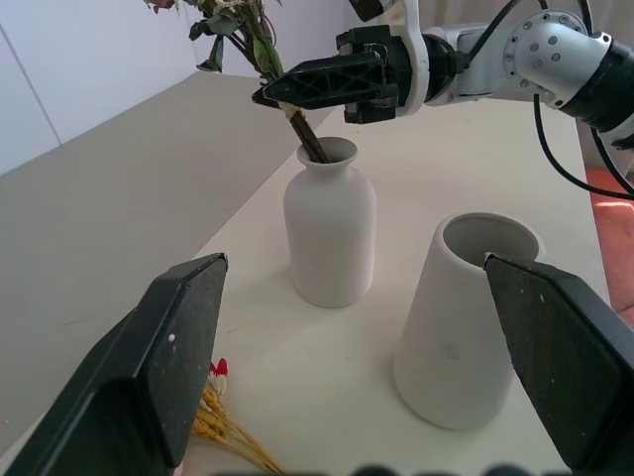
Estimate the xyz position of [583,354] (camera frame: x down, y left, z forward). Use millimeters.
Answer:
(19, -45, 65)

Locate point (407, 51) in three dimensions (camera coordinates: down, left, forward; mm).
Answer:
(-126, -60, 259)

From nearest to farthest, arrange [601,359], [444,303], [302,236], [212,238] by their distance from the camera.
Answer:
[601,359]
[444,303]
[302,236]
[212,238]

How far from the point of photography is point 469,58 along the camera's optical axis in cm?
28.3

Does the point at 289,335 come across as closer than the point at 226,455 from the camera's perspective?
No

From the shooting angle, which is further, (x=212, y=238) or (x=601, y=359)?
(x=212, y=238)

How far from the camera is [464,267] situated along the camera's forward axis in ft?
0.651

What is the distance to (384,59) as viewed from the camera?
0.822 ft

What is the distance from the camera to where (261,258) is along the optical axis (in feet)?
1.328

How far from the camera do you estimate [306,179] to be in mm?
289

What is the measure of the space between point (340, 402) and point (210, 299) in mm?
228

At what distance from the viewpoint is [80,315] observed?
1.182 ft

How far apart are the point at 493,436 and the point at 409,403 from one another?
0.192ft

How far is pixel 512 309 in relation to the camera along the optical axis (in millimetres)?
89

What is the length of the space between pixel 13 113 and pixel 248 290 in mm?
487

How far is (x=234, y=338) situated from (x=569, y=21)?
0.347 m

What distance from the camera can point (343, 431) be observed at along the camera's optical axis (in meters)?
0.269

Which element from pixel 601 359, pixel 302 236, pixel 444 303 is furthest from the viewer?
pixel 302 236

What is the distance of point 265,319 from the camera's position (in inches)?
13.63

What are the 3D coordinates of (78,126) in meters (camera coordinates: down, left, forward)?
(-0.195, 0.410, 0.664)

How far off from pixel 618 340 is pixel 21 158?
73.9cm

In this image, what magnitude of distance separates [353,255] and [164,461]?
26.4cm

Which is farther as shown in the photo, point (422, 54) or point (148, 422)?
point (422, 54)
